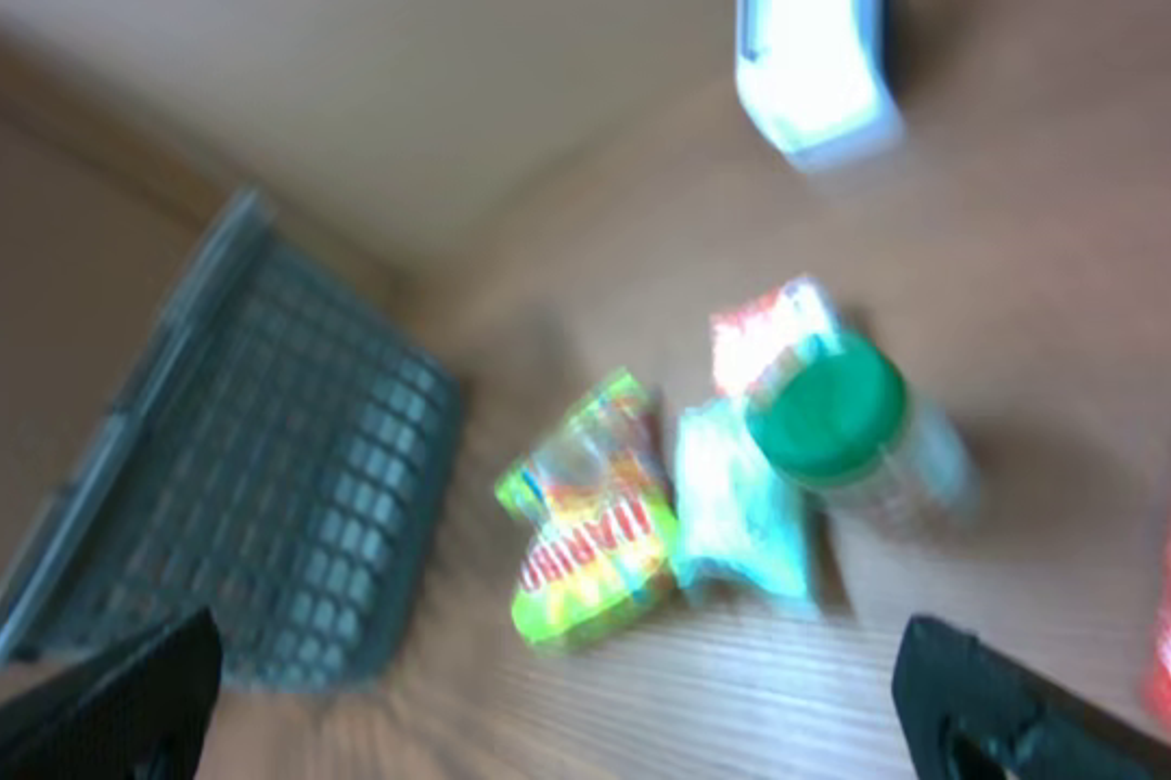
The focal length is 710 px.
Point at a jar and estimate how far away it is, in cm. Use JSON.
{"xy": [859, 440], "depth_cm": 28.3}
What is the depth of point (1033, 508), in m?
0.298
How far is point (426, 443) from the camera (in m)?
0.710
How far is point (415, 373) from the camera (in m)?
0.719
